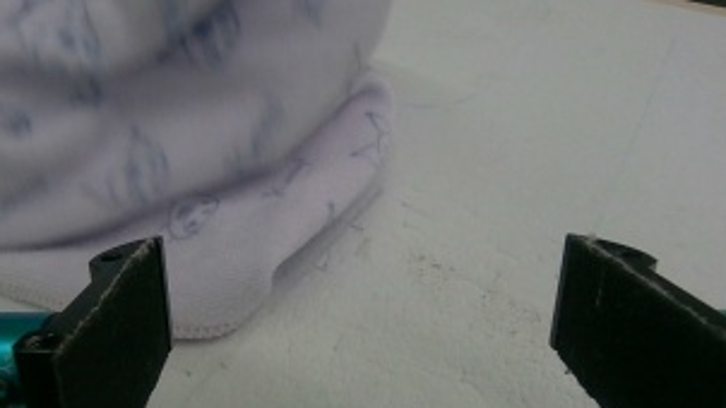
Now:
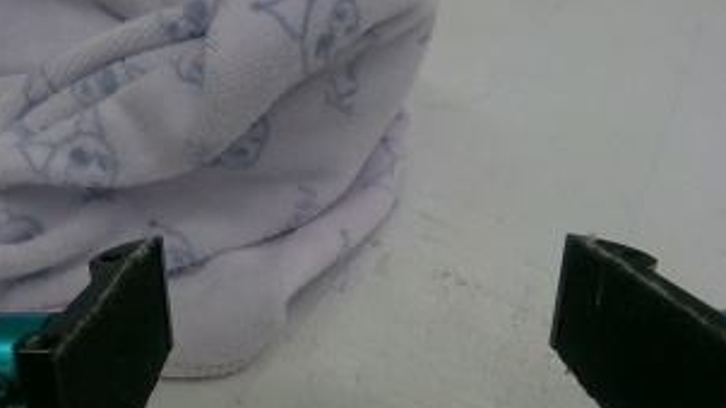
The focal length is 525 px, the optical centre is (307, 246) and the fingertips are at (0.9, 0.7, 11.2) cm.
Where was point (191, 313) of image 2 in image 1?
[182, 276]
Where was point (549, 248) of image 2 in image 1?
[521, 238]
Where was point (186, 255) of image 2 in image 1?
[180, 226]
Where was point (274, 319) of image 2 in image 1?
[261, 288]
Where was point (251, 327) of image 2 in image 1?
[239, 293]
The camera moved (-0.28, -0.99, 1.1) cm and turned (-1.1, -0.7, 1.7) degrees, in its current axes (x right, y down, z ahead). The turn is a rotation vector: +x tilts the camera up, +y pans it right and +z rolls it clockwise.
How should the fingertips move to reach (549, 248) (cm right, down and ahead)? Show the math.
Same point in image 1: (521, 238)
Lens distortion: small
Without the rotation = (521, 238) rotated by (1.1, 0.7, -1.7) degrees = (528, 221)
Shift in y = 221 - 248 = -27 px
Pixels from centre = 221 - 246 = -25 px
Depth = (focal length × move down - pixels from centre × move ahead) / shift = (525 × (-0.99) - (-25) × 1.1) / (-27) = (-519.75 - (-27.5)) / (-27) = -492.25 / (-27) = 18.2 cm
Right of the camera = (x - centre x) × depth / focal length = (549 - 307) × 18.2 / 525 = 8.4 cm
Down from the camera = (y - centre y) × depth / focal length = (248 - 246) × 18.2 / 525 = 0.1 cm
Offset = (right, down, depth) - fingertips = (8.4, 0.1, 18.2) - (0.9, 0.7, 11.2) = (7.5, -0.6, 7.0) cm
Between the fingers? no
